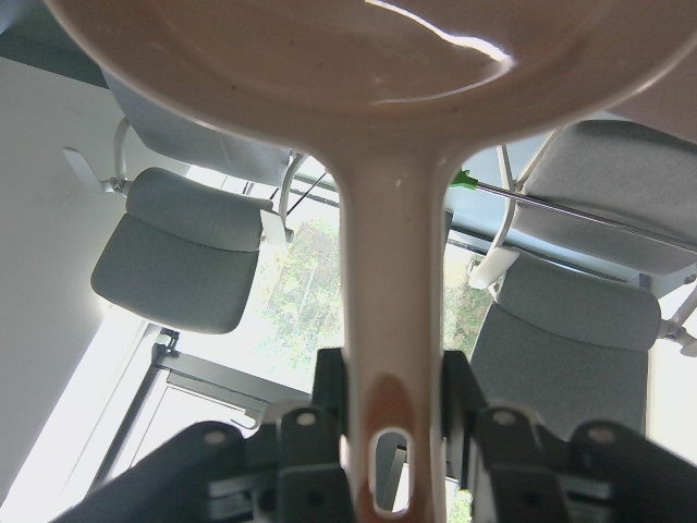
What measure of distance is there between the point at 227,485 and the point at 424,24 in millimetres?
143

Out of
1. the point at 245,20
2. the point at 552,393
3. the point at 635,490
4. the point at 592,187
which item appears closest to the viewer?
the point at 635,490

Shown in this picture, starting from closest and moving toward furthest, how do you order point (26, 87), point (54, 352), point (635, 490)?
point (635, 490), point (54, 352), point (26, 87)

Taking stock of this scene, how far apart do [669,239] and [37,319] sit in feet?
5.833

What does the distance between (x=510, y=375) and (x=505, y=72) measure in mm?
1130

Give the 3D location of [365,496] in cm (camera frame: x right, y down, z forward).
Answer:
(0.3, 6.6, 14.1)

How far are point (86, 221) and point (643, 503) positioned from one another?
192.2 cm

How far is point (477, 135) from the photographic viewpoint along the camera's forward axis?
136 mm

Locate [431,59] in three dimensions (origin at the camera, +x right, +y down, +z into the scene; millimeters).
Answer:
(25, -64, 161)

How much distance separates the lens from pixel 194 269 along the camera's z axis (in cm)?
139.7

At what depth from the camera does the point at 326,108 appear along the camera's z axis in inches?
6.10

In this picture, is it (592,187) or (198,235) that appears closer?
(592,187)

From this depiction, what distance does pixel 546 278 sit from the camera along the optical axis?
124.5 centimetres

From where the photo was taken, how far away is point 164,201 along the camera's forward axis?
1390 mm

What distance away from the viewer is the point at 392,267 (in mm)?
135

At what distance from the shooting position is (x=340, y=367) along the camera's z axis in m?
0.139

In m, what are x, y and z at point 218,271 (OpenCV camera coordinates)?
(-0.376, 0.032, 1.405)

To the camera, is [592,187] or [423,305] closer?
[423,305]

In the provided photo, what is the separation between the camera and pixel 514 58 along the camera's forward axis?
0.159 metres

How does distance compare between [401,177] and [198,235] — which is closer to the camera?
[401,177]

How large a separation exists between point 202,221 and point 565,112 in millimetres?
1341

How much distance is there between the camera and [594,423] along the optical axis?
0.105 meters

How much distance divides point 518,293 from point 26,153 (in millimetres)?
1684
